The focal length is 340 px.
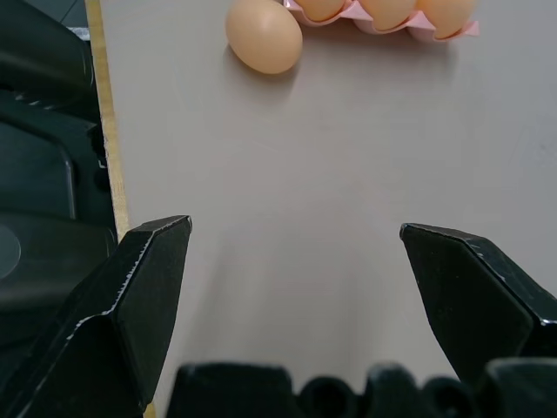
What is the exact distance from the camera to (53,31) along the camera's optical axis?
38.9cm

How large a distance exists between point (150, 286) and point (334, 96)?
0.192m

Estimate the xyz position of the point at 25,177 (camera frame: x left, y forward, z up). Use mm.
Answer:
(609, 832, 77)

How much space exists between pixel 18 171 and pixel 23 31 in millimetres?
608

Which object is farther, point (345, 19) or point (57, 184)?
point (57, 184)

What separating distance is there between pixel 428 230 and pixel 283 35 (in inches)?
6.10

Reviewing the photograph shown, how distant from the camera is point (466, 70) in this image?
0.247 metres

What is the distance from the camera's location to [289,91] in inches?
8.73

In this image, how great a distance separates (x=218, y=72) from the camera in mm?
218

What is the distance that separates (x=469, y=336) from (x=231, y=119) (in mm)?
176

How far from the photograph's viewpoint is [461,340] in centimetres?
7.4

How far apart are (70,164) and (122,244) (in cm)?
92.5

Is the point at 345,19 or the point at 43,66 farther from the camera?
the point at 43,66

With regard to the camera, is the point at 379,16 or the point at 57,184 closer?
the point at 379,16

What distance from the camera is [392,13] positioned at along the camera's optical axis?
0.691 ft

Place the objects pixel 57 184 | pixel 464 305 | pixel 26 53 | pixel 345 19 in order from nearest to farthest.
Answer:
pixel 464 305, pixel 345 19, pixel 26 53, pixel 57 184

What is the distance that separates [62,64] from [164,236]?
424 millimetres

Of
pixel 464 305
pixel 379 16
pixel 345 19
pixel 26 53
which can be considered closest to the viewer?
pixel 464 305

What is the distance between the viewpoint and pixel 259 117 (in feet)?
0.705

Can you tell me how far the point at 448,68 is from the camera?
0.803ft

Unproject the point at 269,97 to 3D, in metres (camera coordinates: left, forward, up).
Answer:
(0.004, 0.219, 0.071)

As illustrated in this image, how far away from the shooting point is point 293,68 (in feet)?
0.742

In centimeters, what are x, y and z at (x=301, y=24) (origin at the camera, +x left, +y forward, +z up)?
(-1.8, 23.4, 12.5)
